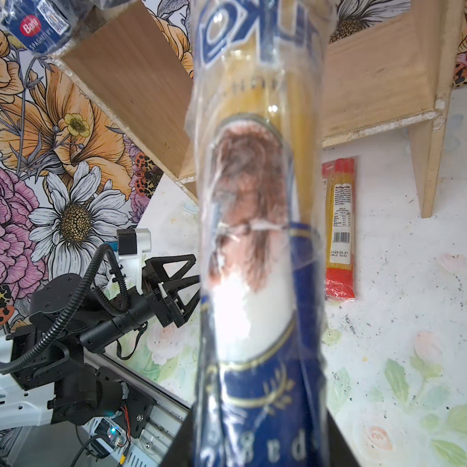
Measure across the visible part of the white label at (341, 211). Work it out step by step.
Actual span ≈ 15.8 cm
Edges: (340, 263), (342, 183)
Span in the image = √((342 - 340)² + (263 - 183)²) = 80 px
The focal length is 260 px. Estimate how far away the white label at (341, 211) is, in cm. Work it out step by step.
Depth = focal length × actual span / span in the image = 260 × 15.8 / 80 = 51.4 cm
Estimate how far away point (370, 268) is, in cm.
45.9
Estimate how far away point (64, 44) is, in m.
0.239
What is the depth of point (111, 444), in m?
0.536
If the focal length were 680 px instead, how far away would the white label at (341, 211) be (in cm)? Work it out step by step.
Depth = focal length × actual span / span in the image = 680 × 15.8 / 80 = 134.3 cm
